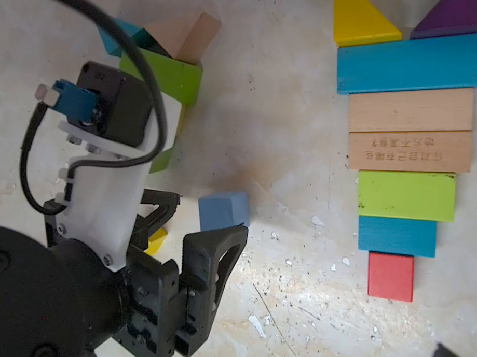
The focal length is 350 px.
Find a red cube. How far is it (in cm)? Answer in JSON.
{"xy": [391, 275], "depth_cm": 24.5}
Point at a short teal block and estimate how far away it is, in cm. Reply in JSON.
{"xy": [397, 235], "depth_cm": 24.2}
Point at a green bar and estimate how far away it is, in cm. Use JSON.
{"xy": [406, 196], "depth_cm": 23.5}
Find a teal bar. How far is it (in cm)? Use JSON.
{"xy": [413, 62], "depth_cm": 22.4}
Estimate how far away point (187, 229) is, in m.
0.322
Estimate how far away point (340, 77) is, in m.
0.242
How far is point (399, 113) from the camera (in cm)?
23.1
